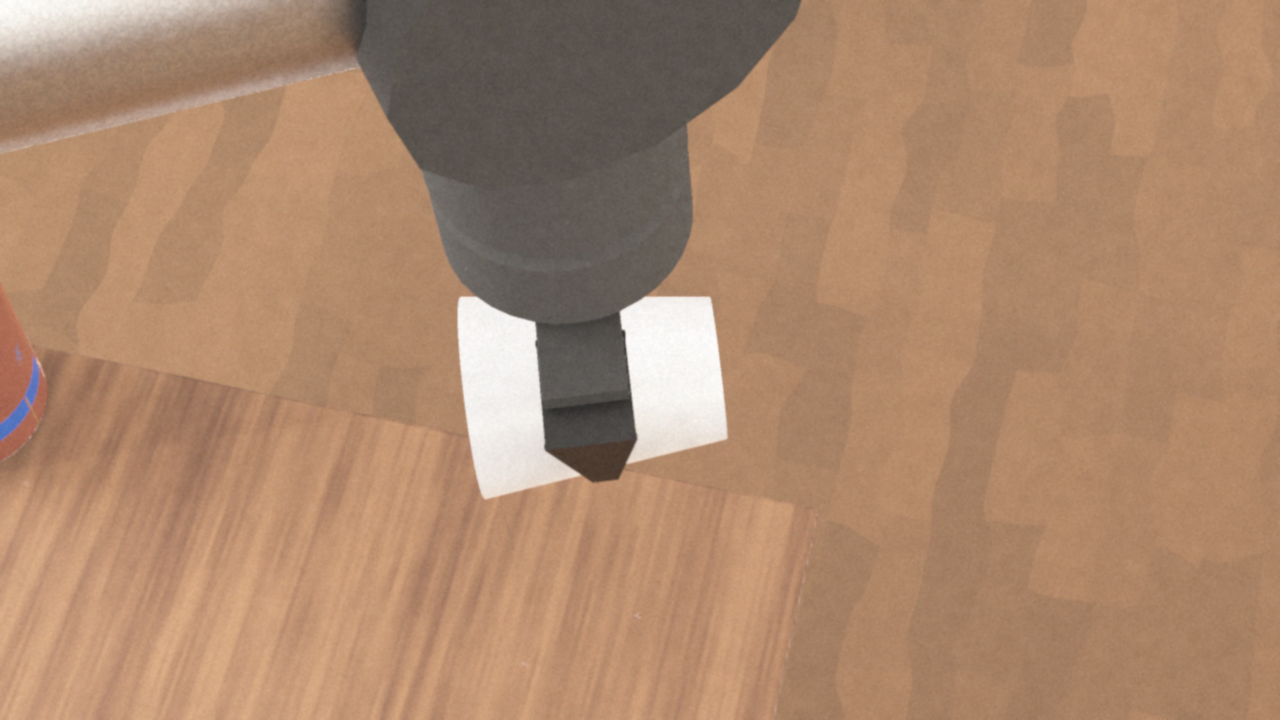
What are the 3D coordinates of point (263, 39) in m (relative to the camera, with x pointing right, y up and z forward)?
(-0.077, 0.066, 0.466)

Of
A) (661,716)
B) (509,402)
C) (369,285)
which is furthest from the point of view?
(369,285)

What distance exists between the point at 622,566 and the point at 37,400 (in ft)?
0.899

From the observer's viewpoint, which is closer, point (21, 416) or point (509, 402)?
point (509, 402)

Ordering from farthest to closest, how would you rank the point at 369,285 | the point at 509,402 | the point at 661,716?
1. the point at 369,285
2. the point at 661,716
3. the point at 509,402

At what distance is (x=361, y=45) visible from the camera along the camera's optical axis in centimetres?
48.4

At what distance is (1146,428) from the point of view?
1762 mm

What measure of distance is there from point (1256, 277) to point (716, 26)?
4.605 feet

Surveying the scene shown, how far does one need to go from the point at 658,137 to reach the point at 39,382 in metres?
0.561

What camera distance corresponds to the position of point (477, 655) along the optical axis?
0.977m

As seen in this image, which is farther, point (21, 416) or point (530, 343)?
point (21, 416)

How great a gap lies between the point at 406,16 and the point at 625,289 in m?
0.170

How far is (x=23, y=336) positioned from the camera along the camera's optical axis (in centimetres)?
100.0

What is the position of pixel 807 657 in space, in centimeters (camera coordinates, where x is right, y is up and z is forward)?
(12.3, -21.9, 167.1)

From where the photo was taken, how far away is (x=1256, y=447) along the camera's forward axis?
1.753 metres

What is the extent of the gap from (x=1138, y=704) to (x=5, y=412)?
3.104 feet

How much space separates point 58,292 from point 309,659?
3.048 ft

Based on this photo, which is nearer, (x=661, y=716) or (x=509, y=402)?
(x=509, y=402)

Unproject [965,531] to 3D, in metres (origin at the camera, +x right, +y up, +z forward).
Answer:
(0.247, -0.130, 1.720)

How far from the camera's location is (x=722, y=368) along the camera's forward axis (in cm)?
179.0

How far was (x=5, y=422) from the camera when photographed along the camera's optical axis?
1000mm

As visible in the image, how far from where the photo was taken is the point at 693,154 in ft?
6.199

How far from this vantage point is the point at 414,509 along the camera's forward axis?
3.317 ft
